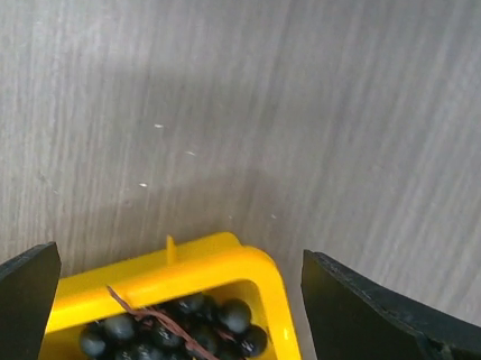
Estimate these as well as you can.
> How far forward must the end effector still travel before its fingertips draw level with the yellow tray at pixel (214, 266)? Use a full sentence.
Along the tool axis, the yellow tray at pixel (214, 266) sits beyond the tool tip by 0.025m.
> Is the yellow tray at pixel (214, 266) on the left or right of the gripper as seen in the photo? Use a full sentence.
To line up with the yellow tray at pixel (214, 266), the gripper must shift right.
